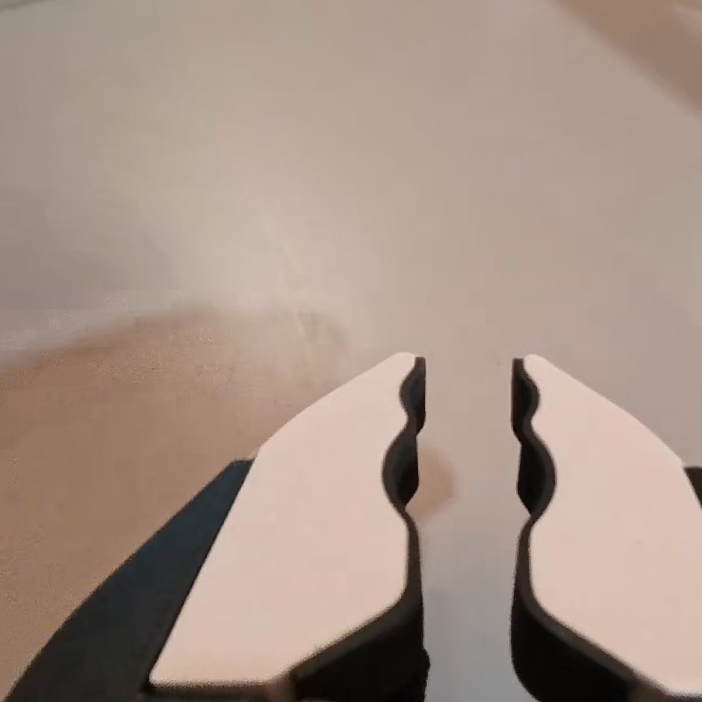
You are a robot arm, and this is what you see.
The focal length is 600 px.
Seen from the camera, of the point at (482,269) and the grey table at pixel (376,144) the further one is the grey table at pixel (376,144).
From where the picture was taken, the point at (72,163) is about 26.4 cm away.
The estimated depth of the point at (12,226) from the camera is 24.4 cm.
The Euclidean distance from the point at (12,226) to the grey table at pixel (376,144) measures 14.1 cm.
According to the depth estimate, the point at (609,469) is 8.7 cm from the camera.
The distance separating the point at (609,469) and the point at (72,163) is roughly 24.3 cm.
